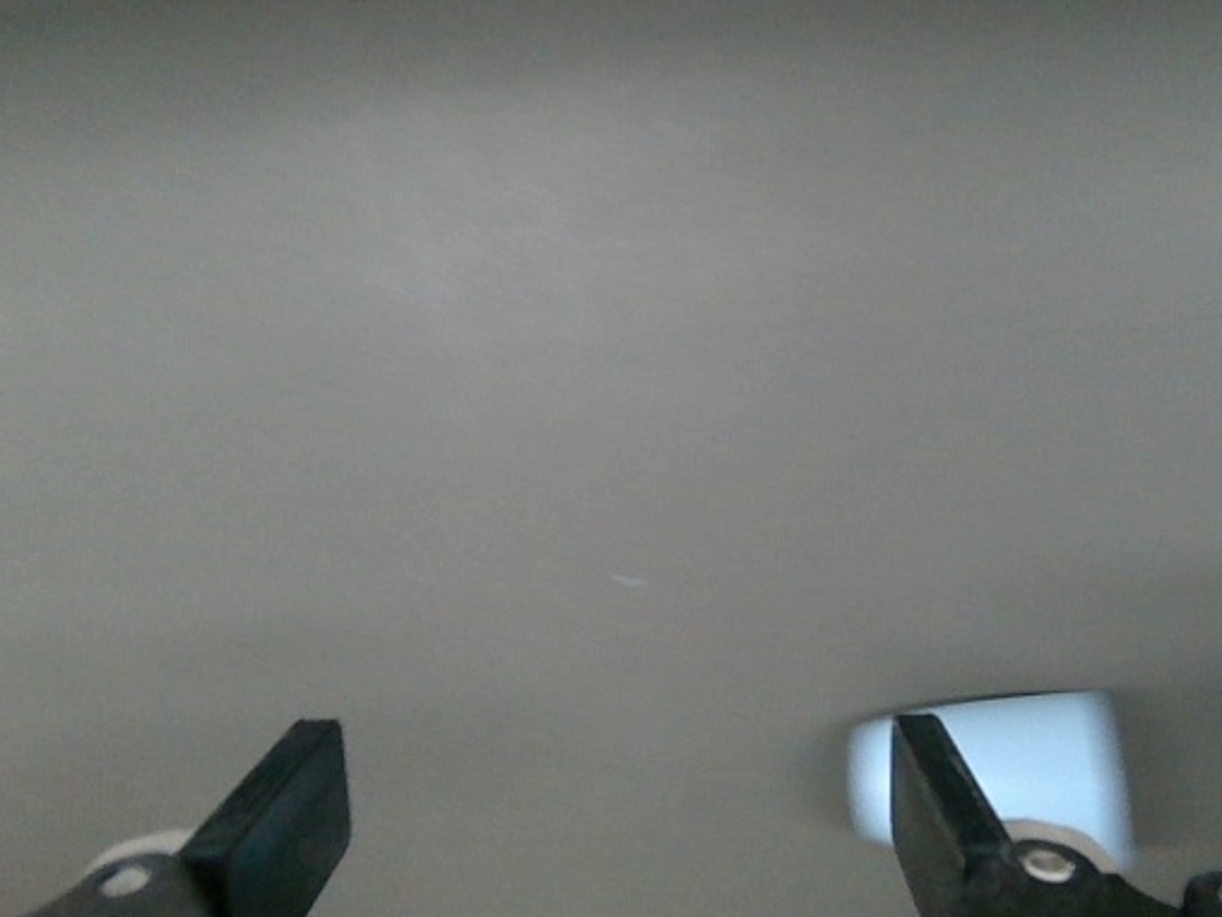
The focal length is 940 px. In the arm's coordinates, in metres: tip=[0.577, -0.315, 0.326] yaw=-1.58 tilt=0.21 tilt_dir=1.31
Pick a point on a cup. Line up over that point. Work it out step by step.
Cup: at (1033, 766)
Spot straight below the gripper: (789, 519)
Error right in the image ~ 0.119 m
Error up in the image ~ -0.119 m
Image right, in the arm's axes = (cos(yaw), sin(yaw)) = (cos(-1.58), sin(-1.58)) = (-0.009, -1.000)
Image up, in the arm's axes = (-sin(yaw), cos(yaw)) = (1.000, -0.009)
Move = error right * image right + error up * image up = 0.119 * (-0.009, -1.000) + (-0.119) * (1.000, -0.009) = (-0.120, -0.118) m
Goal = tip + move = (0.577, -0.315) + (-0.120, -0.118) = (0.457, -0.433) m
Distance to move = sqrt((-0.120)**2 + (-0.118)**2) = 0.168 m
Already lined up (within 0.02 m)? 0.168 >= 0.02, so no
